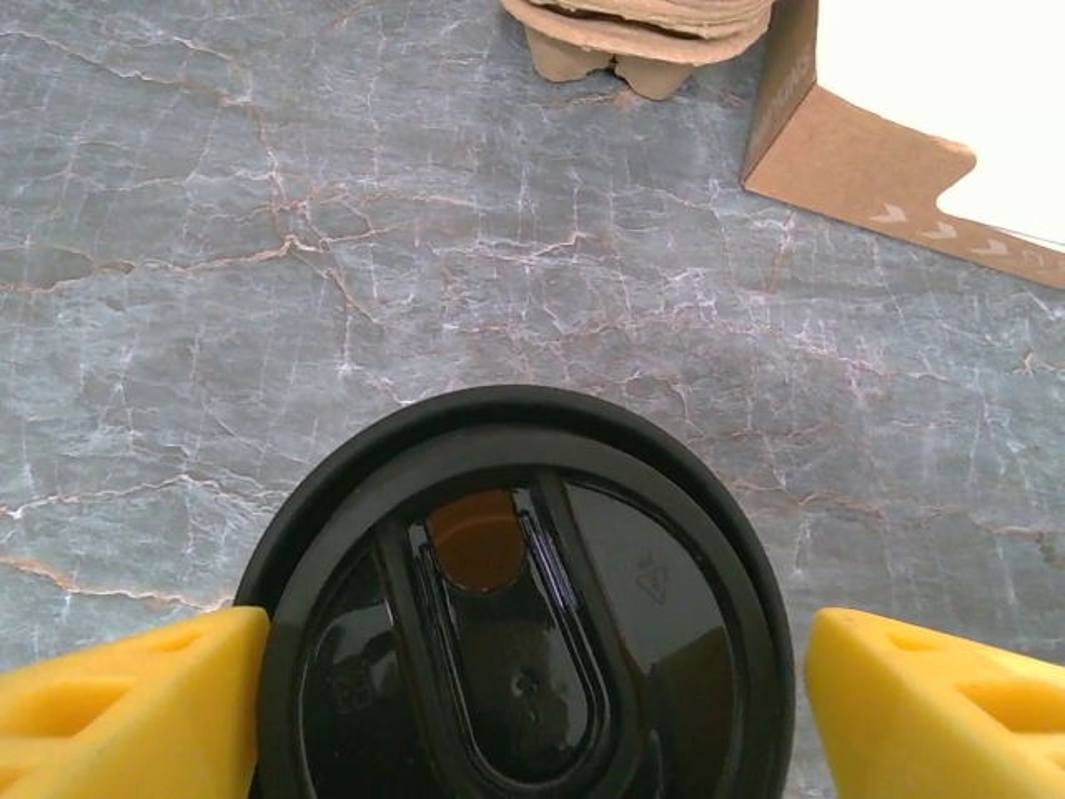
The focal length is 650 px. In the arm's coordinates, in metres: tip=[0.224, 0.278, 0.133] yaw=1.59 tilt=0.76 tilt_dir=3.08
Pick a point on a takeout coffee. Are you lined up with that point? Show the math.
Takeout coffee: at (516, 581)
Going straight down, the gripper lands at: (534, 633)
Error right in the picture ≈ -0.003 m
Error up in the picture ≈ 0.009 m
Picture right, in the arm's axes = (cos(yaw), sin(yaw)) = (cos(1.59), sin(1.59)) = (-0.019, 1.000)
Picture up, in the arm's axes = (-sin(yaw), cos(yaw)) = (-1.000, -0.019)
Move = error right × picture right + error up × picture up = -0.003 × (-0.019, 1.000) + 0.009 × (-1.000, -0.019) = (-0.009, -0.003) m
New position = tip + move = (0.224, 0.278) + (-0.009, -0.003) = (0.215, 0.275) m
Distance to move = √((-0.009)² + (-0.003)²) = 0.009 m
Lined up (within 0.02 m)? 0.009 < 0.02, so yes
